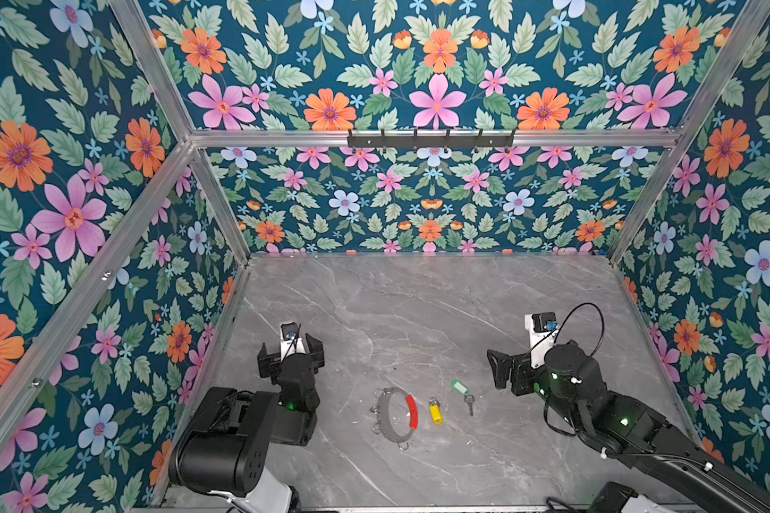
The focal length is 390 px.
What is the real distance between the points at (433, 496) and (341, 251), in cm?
76.2
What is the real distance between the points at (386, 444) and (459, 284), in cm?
50.6
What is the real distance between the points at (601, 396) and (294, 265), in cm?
94.4
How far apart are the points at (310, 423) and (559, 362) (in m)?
0.458
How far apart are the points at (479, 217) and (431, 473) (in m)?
0.715
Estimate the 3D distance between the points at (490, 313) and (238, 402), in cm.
72.9
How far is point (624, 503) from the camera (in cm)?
65.1
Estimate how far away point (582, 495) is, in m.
0.804
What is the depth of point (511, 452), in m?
0.858
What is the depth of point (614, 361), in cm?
99.4
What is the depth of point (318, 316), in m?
1.088
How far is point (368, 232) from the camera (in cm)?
120.1
